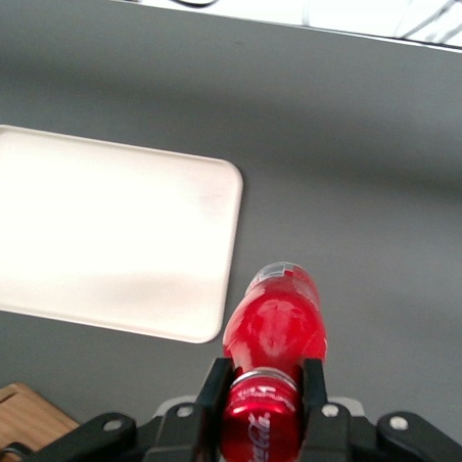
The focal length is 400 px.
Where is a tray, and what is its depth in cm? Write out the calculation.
Position in the image: (98, 231)
Endpoints: (84, 324), (113, 143)
Size in the image = √((113 - 84)² + (324 - 143)²) = 183 px
Actual size ≈ 26.9 cm
Distance from the camera = focal length · actual size / size in the image = 400 · 26.9 / 183 = 58.8 cm
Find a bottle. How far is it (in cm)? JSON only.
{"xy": [271, 349], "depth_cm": 15.0}
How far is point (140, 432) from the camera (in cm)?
10.5
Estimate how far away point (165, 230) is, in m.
0.57
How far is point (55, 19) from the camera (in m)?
0.55
